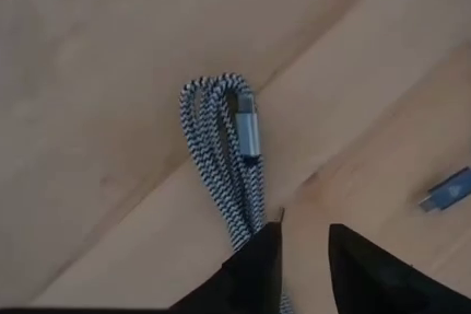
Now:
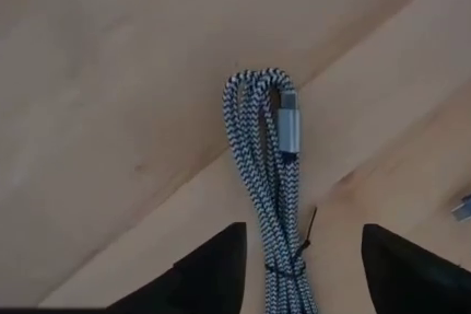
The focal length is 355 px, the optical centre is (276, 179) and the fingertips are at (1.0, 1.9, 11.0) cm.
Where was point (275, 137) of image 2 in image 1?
[236, 141]
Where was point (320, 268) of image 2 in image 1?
[291, 270]
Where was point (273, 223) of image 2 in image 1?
[240, 227]
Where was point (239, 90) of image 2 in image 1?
[196, 97]
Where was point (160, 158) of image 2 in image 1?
[124, 168]
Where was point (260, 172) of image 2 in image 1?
[223, 177]
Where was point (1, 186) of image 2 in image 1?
out of view
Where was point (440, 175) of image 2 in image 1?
[405, 169]
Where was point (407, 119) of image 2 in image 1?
[367, 117]
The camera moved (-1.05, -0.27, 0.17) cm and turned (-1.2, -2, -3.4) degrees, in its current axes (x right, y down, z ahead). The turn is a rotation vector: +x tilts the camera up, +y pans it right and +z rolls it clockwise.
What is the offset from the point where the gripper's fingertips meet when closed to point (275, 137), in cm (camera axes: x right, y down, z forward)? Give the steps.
In image 1: (236, 141)
Lens distortion: small
With the camera's turn undone = (236, 141) rotated by (1.2, 2, 3.4) degrees = (251, 132)
Parallax in x = 251 − 275 = -24 px
Pixels from centre = 251 − 276 = -25 px
Depth = (focal length × move right − pixels from centre × move ahead) ÷ parallax = (355 × (-1.05) − (-25) × 0.17) ÷ (-24) = (-372.75 − (-4.25)) ÷ (-24) = -368.5 ÷ (-24) = 15.4 cm
Right of the camera = (x − centre x) × depth ÷ focal length = (275 − 276) × 15.4 ÷ 355 = 0.0 cm
Down from the camera = (y − centre y) × depth ÷ focal length = (137 − 179) × 15.4 ÷ 355 = -1.8 cm
From the fingertips = (right, down, depth) − fingertips = (0.0, -1.8, 15.4) − (1.0, 1.9, 11.0) = (-1.0, -3.7, 4.4) cm
Between the fingers? no
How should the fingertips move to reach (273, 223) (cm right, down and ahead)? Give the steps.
In image 1: (240, 227)
Lens distortion: small
With the camera's turn undone = (240, 227) rotated by (1.2, 2, 3.4) degrees = (250, 217)
Parallax in x = 250 − 273 = -23 px
Pixels from centre = 250 − 276 = -26 px
Depth = (focal length × move right − pixels from centre × move ahead) ÷ parallax = (355 × (-1.05) − (-26) × 0.17) ÷ (-23) = (-372.75 − (-4.42)) ÷ (-23) = -368.33 ÷ (-23) = 16.0 cm
Right of the camera = (x − centre x) × depth ÷ focal length = (273 − 276) × 16.0 ÷ 355 = -0.1 cm
Down from the camera = (y − centre y) × depth ÷ focal length = (223 − 179) × 16.0 ÷ 355 = 2.0 cm
From the fingertips = (right, down, depth) − fingertips = (-0.1, 2.0, 16.0) − (1.0, 1.9, 11.0) = (-1.1, 0.1, 5.0) cm
Between the fingers? no
